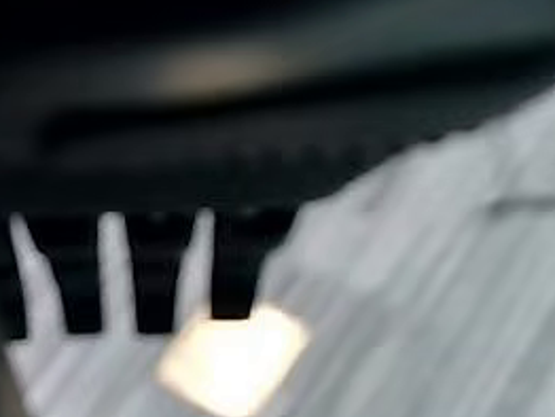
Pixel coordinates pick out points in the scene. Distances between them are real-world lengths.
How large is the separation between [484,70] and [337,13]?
0.050 feet

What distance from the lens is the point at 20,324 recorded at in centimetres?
11.7

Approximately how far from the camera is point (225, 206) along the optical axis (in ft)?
0.26

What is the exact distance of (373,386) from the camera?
652 mm

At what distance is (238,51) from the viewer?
0.05m

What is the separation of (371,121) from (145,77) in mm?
21

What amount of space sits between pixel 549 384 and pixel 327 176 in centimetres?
64.5

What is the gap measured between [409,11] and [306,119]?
0.01m

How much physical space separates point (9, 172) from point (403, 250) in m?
0.70

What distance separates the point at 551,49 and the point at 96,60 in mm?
38

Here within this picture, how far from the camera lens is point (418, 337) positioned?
68.0 centimetres

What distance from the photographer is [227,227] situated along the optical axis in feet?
0.35

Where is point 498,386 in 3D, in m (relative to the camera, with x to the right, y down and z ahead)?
(0.208, 0.172, 0.644)

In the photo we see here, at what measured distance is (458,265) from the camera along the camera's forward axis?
2.377 feet

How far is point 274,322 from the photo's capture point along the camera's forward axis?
696 millimetres

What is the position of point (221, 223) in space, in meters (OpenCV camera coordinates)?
(-0.009, 0.002, 0.107)

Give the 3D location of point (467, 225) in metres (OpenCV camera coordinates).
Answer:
(0.197, 0.024, 0.752)

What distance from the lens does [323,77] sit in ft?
0.19
